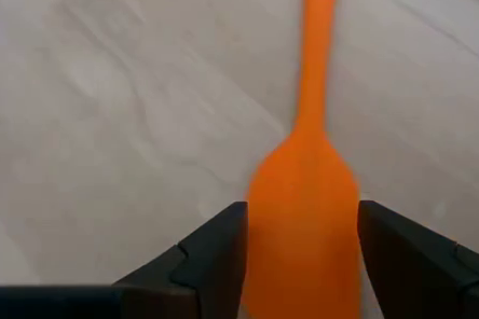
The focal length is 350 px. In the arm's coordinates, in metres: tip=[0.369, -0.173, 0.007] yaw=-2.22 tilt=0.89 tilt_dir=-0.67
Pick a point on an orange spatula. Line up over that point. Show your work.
Orange spatula: at (301, 291)
Going straight down, the gripper lands at: (300, 222)
Gap right in the image ≈ 0.000 m
Gap up in the image ≈ -0.021 m
Image right, in the arm's axes = (cos(yaw), sin(yaw)) = (cos(-2.22), sin(-2.22)) = (-0.605, -0.797)
Image up, in the arm's axes = (-sin(yaw), cos(yaw)) = (0.797, -0.605)
Move = gap right × image right + gap up × image up = 0.000 × (-0.605, -0.797) + (-0.021) × (0.797, -0.605) = (-0.017, 0.013) m
New position = tip + move = (0.369, -0.173) + (-0.017, 0.013) = (0.352, -0.160) m
Distance to move = √((-0.017)² + 0.013²) = 0.021 m
Already lined up (within 0.02 m)? 0.021 ≥ 0.02, so no
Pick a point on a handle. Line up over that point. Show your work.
Handle: at (315, 0)
Going straight down, the gripper lands at: (300, 222)
Gap right in the image ≈ 0.011 m
Gap up in the image ≈ 0.108 m
Image right, in the arm's axes = (cos(yaw), sin(yaw)) = (cos(-2.22), sin(-2.22)) = (-0.605, -0.797)
Image up, in the arm's axes = (-sin(yaw), cos(yaw)) = (0.797, -0.605)
Move = gap right × image right + gap up × image up = 0.011 × (-0.605, -0.797) + 0.108 × (0.797, -0.605) = (0.079, -0.074) m
New position = tip + move = (0.369, -0.173) + (0.079, -0.074) = (0.448, -0.247) m
Distance to move = √(0.079² + (-0.074)²) = 0.108 m
Already lined up (within 0.02 m)? 0.108 ≥ 0.02, so no
